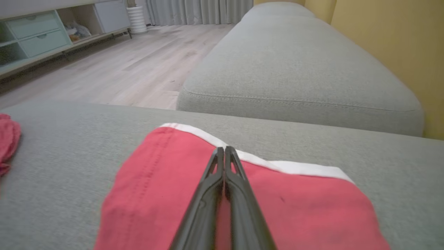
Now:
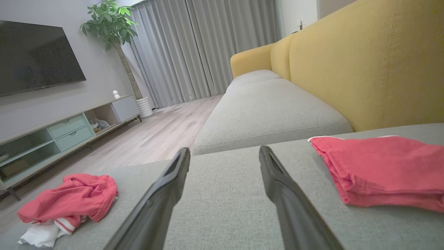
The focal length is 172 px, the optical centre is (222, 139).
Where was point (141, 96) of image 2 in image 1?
[133, 3]
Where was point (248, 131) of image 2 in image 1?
[271, 87]
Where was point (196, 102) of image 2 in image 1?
[201, 28]
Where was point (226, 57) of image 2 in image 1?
out of view
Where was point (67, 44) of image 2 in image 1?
out of view
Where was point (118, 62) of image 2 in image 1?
out of view
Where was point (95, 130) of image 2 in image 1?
[73, 37]
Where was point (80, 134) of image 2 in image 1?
[52, 39]
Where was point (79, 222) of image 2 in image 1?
out of view
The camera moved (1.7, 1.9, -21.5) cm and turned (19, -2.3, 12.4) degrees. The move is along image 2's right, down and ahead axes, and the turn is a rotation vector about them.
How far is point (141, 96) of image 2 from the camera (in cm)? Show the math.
In image 1: (133, 3)
Lens distortion: too large to triangulate
Depth by eye ≈ 322.1 cm
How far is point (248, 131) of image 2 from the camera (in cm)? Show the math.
In image 1: (271, 87)
Lens distortion: small
With the camera's turn undone = (271, 87) rotated by (-19, 2.3, -12.4) degrees = (270, 135)
Disparity in x = 270 − 248 = 22 px
Pixels from centre = 270 − 222 = 48 px
Depth = (focal length × move right − pixels from centre × move ahead) ÷ disparity = (172 × 1.7 − 48 × (-21.5)) ÷ 22 = (292.4 − (-1032)) ÷ 22 = 1324.4 ÷ 22 = 60.2 cm
